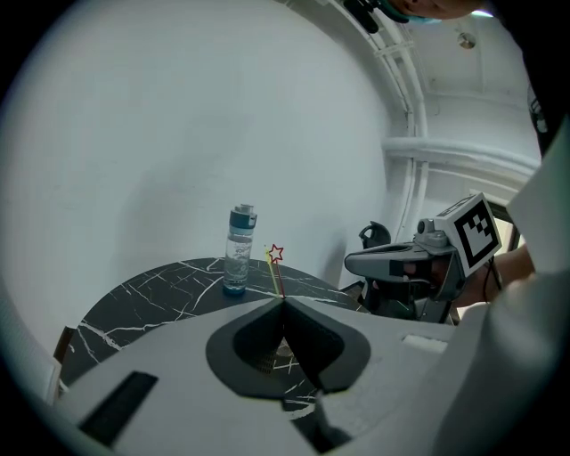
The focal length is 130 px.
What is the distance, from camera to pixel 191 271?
40.5cm

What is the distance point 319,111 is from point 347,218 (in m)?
0.924

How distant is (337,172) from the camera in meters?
0.975

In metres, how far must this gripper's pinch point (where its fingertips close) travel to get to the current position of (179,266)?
0.490

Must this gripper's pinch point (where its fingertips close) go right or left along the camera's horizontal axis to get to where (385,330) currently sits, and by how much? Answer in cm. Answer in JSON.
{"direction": "right", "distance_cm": 4.1}

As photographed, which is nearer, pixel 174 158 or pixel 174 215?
pixel 174 158

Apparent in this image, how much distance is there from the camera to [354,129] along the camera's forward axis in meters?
0.958

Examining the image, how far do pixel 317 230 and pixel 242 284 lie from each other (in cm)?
76.8

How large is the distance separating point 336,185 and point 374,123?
3.443 feet

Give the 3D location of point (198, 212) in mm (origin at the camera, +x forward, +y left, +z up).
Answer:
(536, 379, 75)

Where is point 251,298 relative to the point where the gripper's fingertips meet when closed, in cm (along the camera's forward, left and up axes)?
(25.6, 10.3, -15.3)

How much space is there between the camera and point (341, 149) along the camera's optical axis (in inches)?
36.63

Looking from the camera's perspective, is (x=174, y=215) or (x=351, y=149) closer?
(x=174, y=215)

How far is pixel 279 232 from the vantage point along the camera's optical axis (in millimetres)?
824

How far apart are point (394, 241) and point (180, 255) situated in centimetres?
210.6

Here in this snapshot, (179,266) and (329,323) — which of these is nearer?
(329,323)

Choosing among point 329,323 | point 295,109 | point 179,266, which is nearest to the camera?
point 329,323

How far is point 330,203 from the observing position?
1019 mm

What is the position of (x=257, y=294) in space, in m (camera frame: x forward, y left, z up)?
(0.392, 0.081, -0.204)

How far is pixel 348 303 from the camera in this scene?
1.404 feet

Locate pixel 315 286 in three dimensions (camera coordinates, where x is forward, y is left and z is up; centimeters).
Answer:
(50.6, -12.8, -22.9)

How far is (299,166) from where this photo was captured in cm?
77.2

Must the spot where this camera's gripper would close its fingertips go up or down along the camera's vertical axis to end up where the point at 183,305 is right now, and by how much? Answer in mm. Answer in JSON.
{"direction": "down", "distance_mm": 138}

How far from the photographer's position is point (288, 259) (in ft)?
3.051

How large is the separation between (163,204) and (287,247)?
72.3cm

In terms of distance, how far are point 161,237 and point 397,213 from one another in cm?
231.5

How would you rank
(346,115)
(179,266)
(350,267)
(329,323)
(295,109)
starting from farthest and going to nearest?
(346,115) > (295,109) > (179,266) > (350,267) > (329,323)
